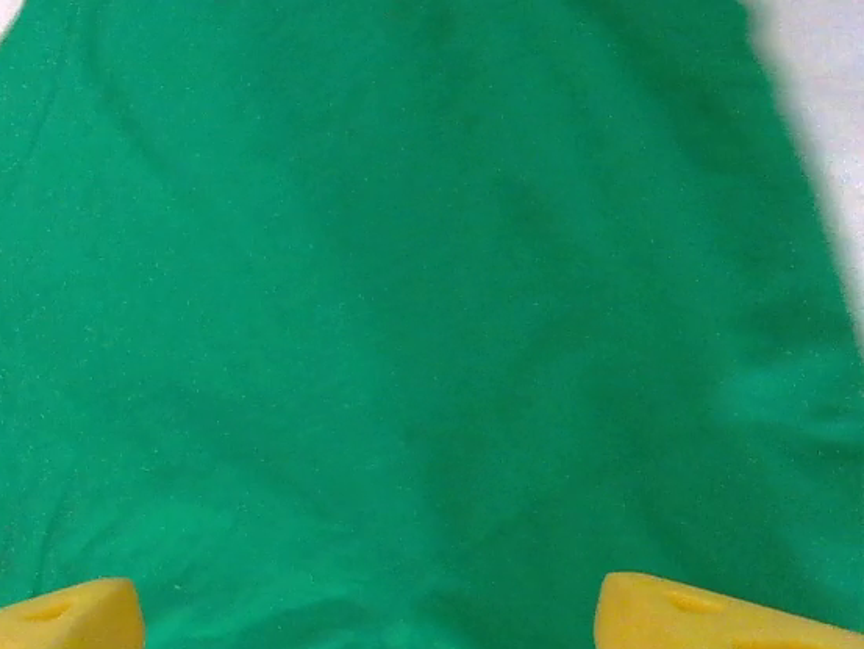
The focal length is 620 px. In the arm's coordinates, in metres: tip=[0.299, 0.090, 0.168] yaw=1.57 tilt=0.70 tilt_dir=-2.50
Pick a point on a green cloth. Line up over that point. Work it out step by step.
Green cloth: pixel (361, 327)
Going straight down, the gripper lands at: (550, 498)
Gap right in the picture ~ -0.077 m
Gap up in the picture ~ 0.072 m
Picture right, in the arm's axes = (cos(yaw), sin(yaw)) = (cos(1.57), sin(1.57)) = (0.001, 1.000)
Picture up, in the arm's axes = (-sin(yaw), cos(yaw)) = (-1.000, 0.001)
Move = gap right * picture right + gap up * picture up = -0.077 * (0.001, 1.000) + 0.072 * (-1.000, 0.001) = (-0.072, -0.077) m
New position = tip + move = (0.299, 0.090) + (-0.072, -0.077) = (0.227, 0.013) m
Length of the move = sqrt((-0.072)**2 + (-0.077)**2) = 0.105 m
Lined up to begin with (within 0.02 m)? 0.105 >= 0.02, so no
